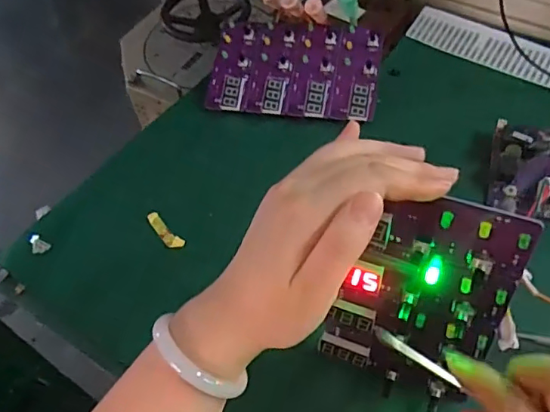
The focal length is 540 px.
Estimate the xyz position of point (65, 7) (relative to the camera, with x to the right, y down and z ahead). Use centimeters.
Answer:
(-80.2, -76.2, 209.1)

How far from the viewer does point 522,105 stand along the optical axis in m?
0.569

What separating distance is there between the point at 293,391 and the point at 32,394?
0.430 m

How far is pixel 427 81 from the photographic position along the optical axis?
0.609 meters

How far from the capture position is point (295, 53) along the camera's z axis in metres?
0.602

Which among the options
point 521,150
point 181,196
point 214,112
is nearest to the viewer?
point 521,150

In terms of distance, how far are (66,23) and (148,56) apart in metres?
1.290

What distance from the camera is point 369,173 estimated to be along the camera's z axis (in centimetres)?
26.9

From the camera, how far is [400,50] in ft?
2.067

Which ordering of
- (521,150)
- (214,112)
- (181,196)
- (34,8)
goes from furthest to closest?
(34,8), (214,112), (181,196), (521,150)

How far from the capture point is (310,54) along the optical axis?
0.598 metres

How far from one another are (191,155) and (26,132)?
1.680m

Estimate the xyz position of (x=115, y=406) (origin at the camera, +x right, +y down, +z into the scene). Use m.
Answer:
(-0.088, 0.112, 0.303)

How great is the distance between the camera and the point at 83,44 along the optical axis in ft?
7.015

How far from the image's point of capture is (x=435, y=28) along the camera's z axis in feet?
2.093

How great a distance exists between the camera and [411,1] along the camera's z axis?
67.1 cm

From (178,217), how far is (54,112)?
5.667ft

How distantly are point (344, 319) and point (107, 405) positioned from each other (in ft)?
0.589

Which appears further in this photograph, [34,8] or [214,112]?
[34,8]

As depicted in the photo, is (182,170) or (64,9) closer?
(182,170)

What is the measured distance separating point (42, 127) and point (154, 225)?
1.722 metres

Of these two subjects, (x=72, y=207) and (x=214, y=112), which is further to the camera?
(x=214, y=112)

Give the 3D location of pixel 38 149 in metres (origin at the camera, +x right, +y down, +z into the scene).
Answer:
(-0.878, -0.212, 2.032)
